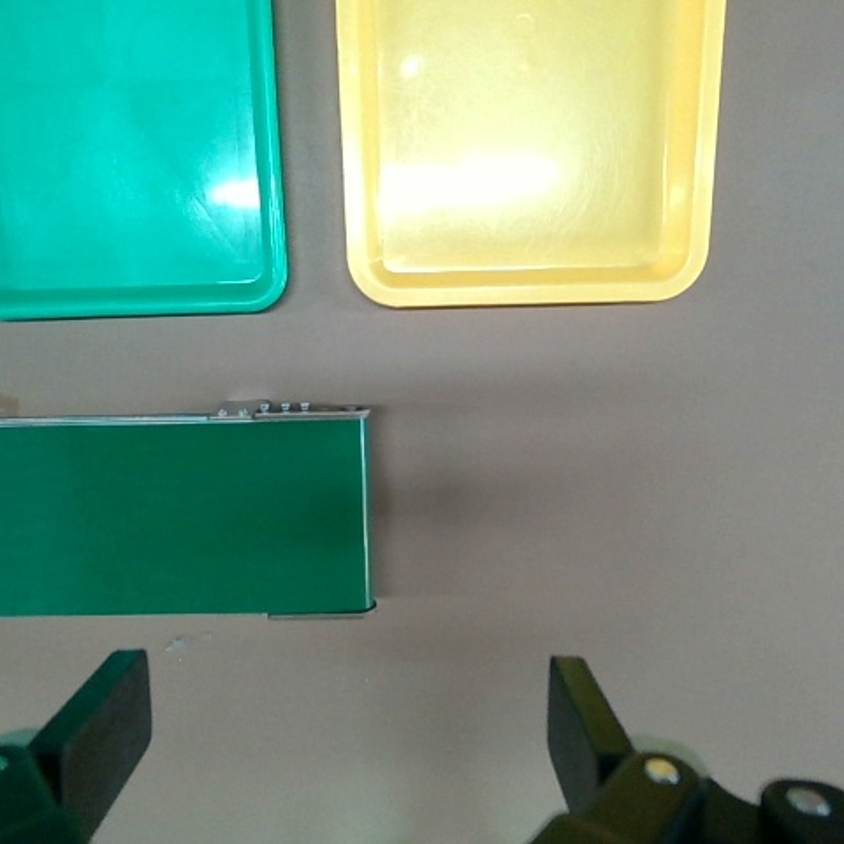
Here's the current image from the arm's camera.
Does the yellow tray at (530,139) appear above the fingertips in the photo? Yes.
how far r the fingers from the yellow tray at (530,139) 44.9 centimetres.
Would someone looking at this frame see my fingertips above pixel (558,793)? Yes.
